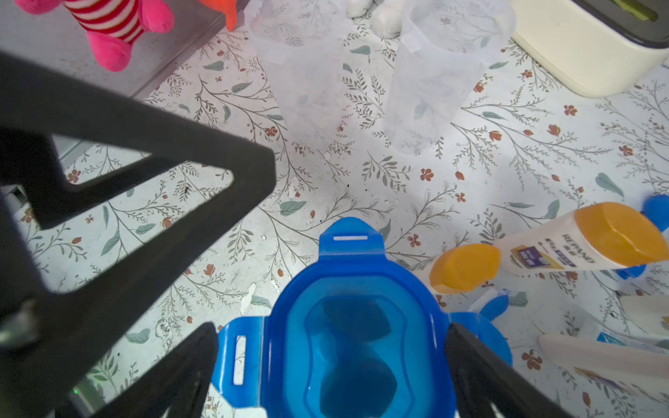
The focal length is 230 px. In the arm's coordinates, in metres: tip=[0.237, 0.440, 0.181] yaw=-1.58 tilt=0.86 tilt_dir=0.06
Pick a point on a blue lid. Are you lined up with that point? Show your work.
Blue lid: at (338, 360)
Going straight down, the gripper lands at: (334, 335)
Error right in the image: about 0.001 m
Error up in the image: about -0.009 m
Image right, in the arm's axes = (cos(yaw), sin(yaw)) = (cos(-1.58), sin(-1.58)) = (-0.009, -1.000)
Image up, in the arm's axes = (-sin(yaw), cos(yaw)) = (1.000, -0.009)
Move = error right * image right + error up * image up = 0.001 * (-0.009, -1.000) + (-0.009) * (1.000, -0.009) = (-0.009, -0.001) m
Target = tip + move = (0.237, 0.440) + (-0.009, -0.001) = (0.228, 0.439) m
Length of the move = sqrt((-0.009)^2 + (-0.001)^2) = 0.009 m
Lined up (within 0.02 m)? 0.009 < 0.02, so yes
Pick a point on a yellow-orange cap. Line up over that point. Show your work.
Yellow-orange cap: at (468, 264)
Going straight down, the gripper lands at: (334, 335)
Error right in the image: about 0.077 m
Error up in the image: about 0.034 m
Image right, in the arm's axes = (cos(yaw), sin(yaw)) = (cos(-1.58), sin(-1.58)) = (-0.009, -1.000)
Image up, in the arm's axes = (-sin(yaw), cos(yaw)) = (1.000, -0.009)
Move = error right * image right + error up * image up = 0.077 * (-0.009, -1.000) + 0.034 * (1.000, -0.009) = (0.033, -0.077) m
Target = tip + move = (0.237, 0.440) + (0.033, -0.077) = (0.270, 0.363) m
Length of the move = sqrt(0.033^2 + (-0.077)^2) = 0.084 m
Lined up already (within 0.02 m)? 0.084 >= 0.02, so no
